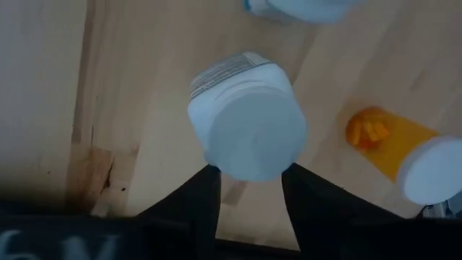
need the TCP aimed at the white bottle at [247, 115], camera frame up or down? I'd say up.
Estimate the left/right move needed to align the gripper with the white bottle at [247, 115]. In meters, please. My estimate is 0.004 m to the left.
